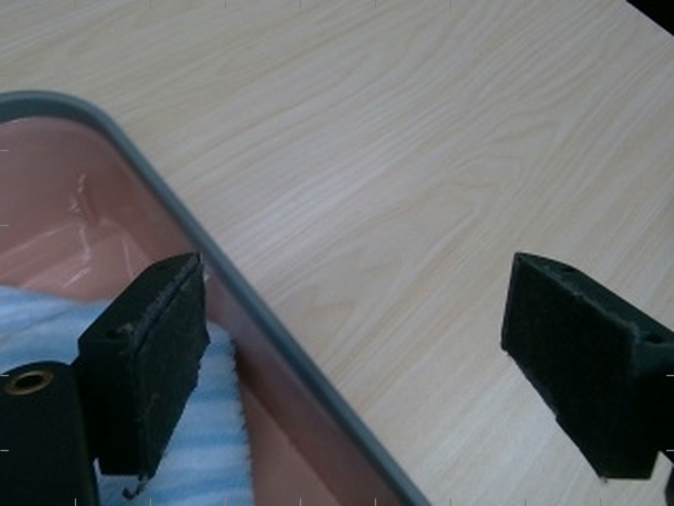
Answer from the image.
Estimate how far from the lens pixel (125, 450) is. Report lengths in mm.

68mm

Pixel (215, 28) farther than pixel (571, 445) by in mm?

82mm

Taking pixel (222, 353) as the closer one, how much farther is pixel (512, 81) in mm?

193mm

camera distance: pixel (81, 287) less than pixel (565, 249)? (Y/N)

Y

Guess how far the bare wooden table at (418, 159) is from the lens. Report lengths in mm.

331mm

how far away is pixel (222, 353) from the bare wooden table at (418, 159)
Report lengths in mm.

203mm

